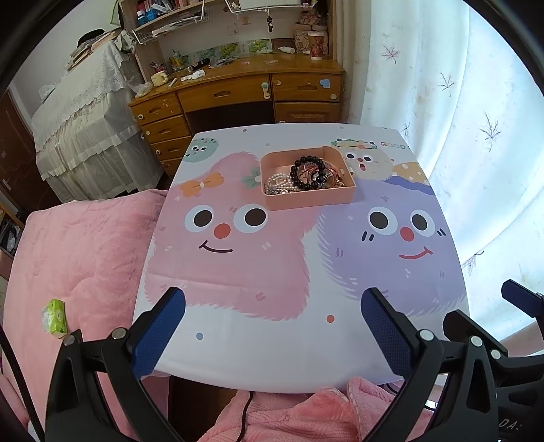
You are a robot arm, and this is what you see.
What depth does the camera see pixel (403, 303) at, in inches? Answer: 11.4 in
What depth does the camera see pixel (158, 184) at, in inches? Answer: 56.0 in
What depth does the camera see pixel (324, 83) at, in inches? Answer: 30.6 in
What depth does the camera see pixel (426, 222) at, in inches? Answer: 14.2 in
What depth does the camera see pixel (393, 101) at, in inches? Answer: 19.7 in
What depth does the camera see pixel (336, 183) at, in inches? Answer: 16.3 in
